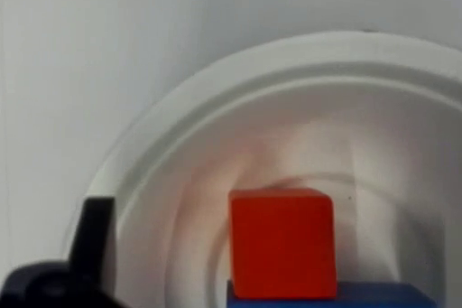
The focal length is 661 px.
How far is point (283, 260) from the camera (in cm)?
19.6
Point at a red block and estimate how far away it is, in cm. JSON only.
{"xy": [281, 245], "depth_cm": 19.7}
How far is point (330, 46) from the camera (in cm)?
19.4
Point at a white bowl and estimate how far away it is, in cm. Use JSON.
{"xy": [351, 45], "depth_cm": 19.4}
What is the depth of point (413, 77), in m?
0.196
